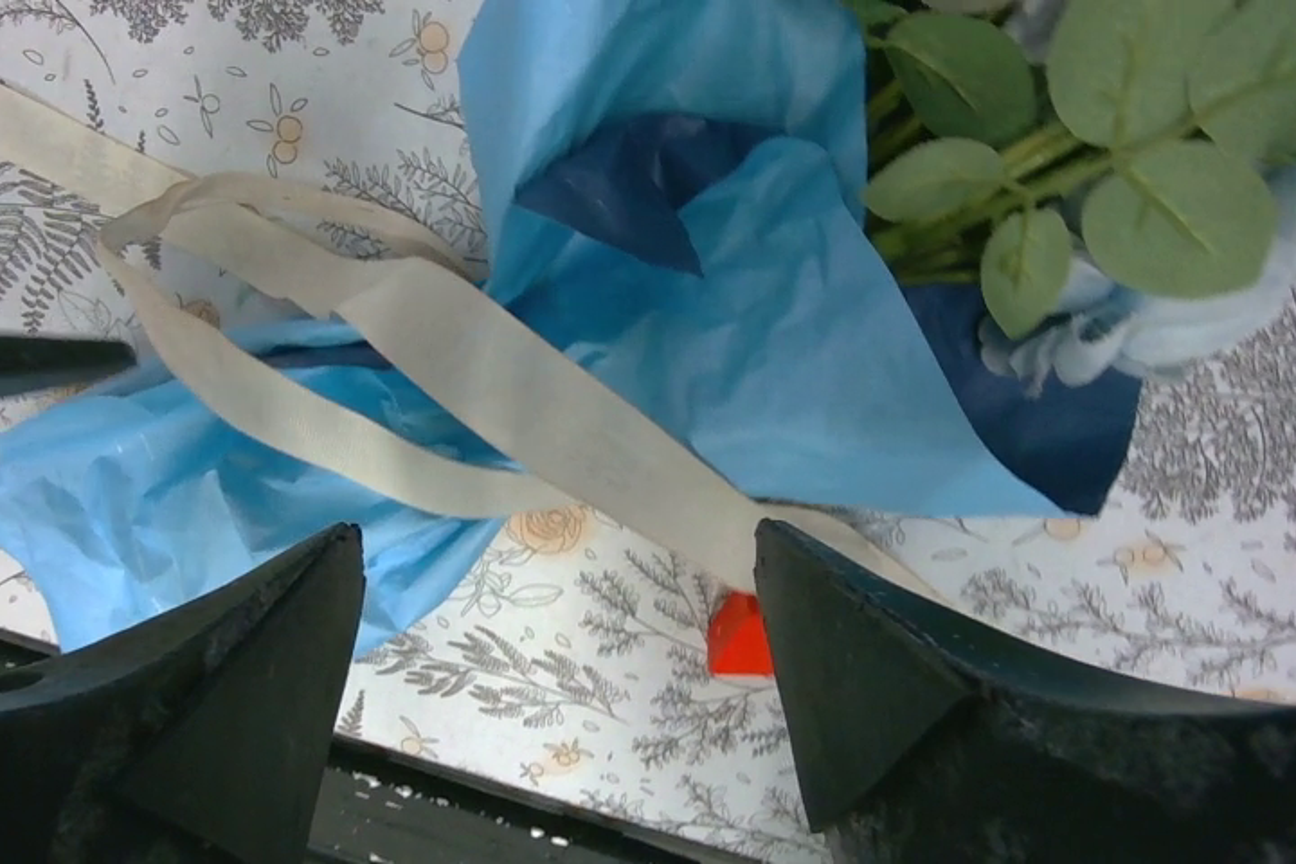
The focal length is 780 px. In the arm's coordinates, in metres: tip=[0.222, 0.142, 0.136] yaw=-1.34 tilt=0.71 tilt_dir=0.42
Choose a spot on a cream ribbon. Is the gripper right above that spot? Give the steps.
Cream ribbon: pixel (600, 458)
Where the gripper would land: (579, 500)
Offset right in the image ≈ 0.004 m
Offset up in the image ≈ 0.010 m
Image right, in the arm's axes = (cos(yaw), sin(yaw)) = (cos(-1.34), sin(-1.34)) = (0.229, -0.973)
Image up, in the arm's axes = (-sin(yaw), cos(yaw)) = (0.973, 0.229)
Move = offset right × image right + offset up × image up = 0.004 × (0.229, -0.973) + 0.010 × (0.973, 0.229) = (0.011, -0.002) m
New position = tip + move = (0.222, 0.142) + (0.011, -0.002) = (0.233, 0.140) m
Distance to move = √(0.011² + (-0.002)²) = 0.011 m
Lined up (within 0.02 m)? 0.011 < 0.02, so yes
